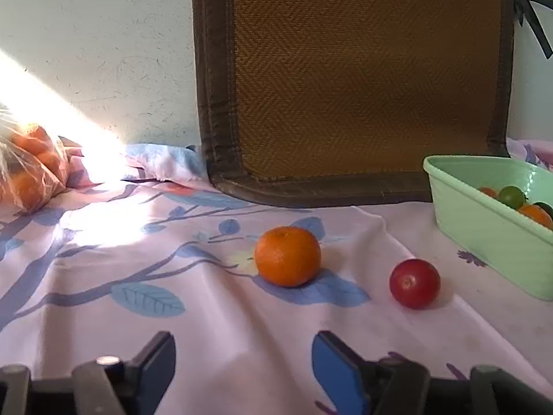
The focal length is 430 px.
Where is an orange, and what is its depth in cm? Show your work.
Position in the image: (286, 254)
Edges: (254, 256), (320, 256)
Span in pixels = 320 - 254 = 66 px
Physical span ≈ 3.8 cm
Distance from the camera = focal length * physical span / span in pixels = 430 * 3.8 / 66 = 24.8 cm
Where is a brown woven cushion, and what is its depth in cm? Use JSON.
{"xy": [353, 9], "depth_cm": 36.8}
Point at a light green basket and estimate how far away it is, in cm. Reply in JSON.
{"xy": [549, 264], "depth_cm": 22.7}
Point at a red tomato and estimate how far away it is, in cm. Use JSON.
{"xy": [414, 280], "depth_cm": 22.4}
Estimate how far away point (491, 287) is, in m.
0.256
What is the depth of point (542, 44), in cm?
45.1
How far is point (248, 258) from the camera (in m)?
0.269
